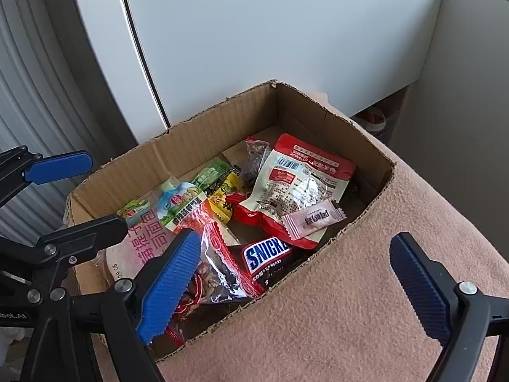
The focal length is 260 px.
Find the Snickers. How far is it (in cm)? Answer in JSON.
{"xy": [267, 254], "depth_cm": 16.9}
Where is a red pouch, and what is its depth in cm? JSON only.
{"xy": [296, 187], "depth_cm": 21.5}
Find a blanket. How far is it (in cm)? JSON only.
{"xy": [376, 317], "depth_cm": 17.7}
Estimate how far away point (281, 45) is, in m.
0.30
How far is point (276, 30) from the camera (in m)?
0.28
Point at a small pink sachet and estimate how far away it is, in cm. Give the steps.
Position in the image: (313, 218)
Opposite edges: (308, 206), (318, 231)
Apparent size = sqrt((318 - 308)^2 + (231 - 206)^2) = 27 px
Physical size: about 2.1 cm
Distance = focal length * physical size / apparent size = 260 * 2.1 / 27 = 20.2 cm
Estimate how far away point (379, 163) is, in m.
0.21
